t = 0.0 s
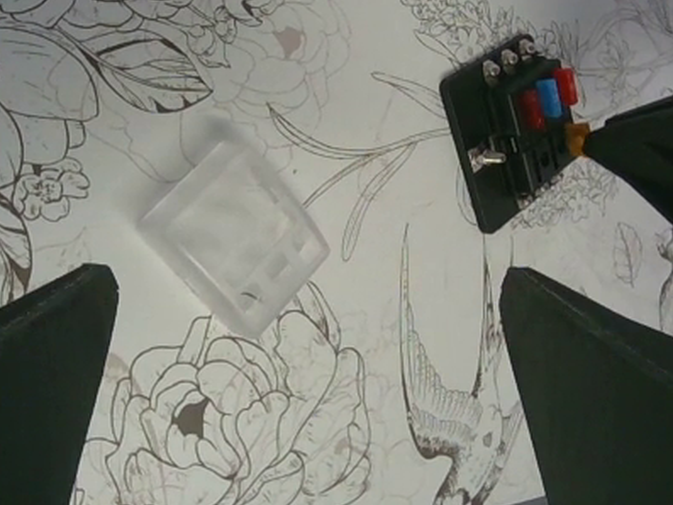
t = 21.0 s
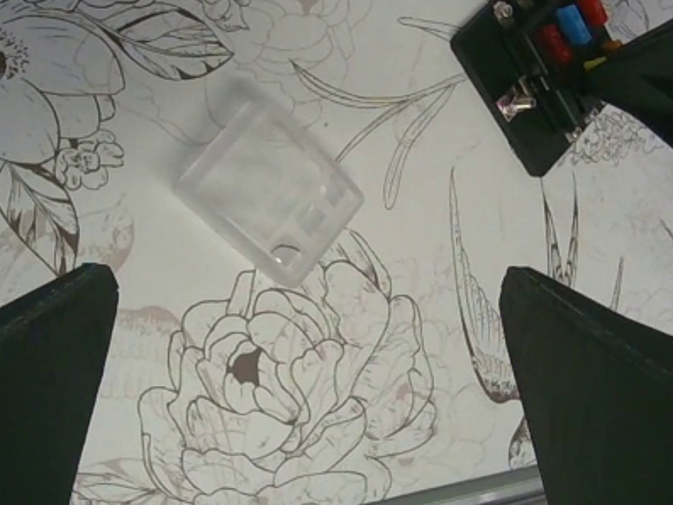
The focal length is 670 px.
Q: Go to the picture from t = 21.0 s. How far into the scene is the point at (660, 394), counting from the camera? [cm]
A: 8.5
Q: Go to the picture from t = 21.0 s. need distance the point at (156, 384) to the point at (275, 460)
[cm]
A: 6.5
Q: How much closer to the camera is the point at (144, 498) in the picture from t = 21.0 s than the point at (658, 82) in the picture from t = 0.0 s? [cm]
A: 16.9
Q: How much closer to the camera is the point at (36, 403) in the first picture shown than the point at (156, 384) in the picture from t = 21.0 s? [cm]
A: 15.2
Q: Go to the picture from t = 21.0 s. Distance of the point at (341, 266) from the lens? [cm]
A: 29.1
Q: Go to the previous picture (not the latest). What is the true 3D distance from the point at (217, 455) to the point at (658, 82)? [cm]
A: 36.3
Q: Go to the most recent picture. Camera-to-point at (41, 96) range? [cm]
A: 22.3
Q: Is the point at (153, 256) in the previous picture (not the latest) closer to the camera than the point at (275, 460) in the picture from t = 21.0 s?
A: yes
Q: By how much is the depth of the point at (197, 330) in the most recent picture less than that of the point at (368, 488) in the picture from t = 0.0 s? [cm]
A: 6.4
